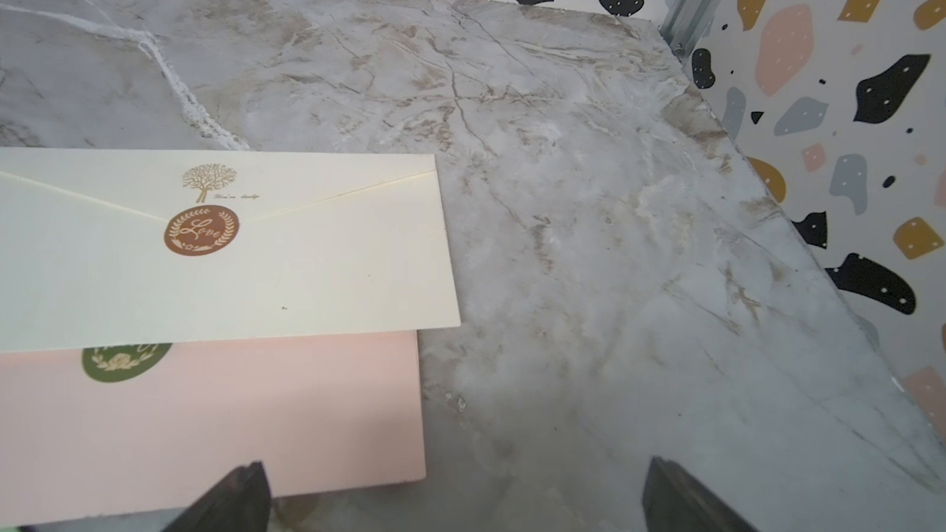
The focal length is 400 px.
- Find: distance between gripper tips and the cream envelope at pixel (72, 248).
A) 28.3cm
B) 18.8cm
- B
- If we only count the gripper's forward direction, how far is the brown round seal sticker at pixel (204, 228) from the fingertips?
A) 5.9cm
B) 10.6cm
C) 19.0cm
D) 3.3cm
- B
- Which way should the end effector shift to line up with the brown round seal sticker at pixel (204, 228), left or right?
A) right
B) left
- B
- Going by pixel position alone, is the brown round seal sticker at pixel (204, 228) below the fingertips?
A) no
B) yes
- A
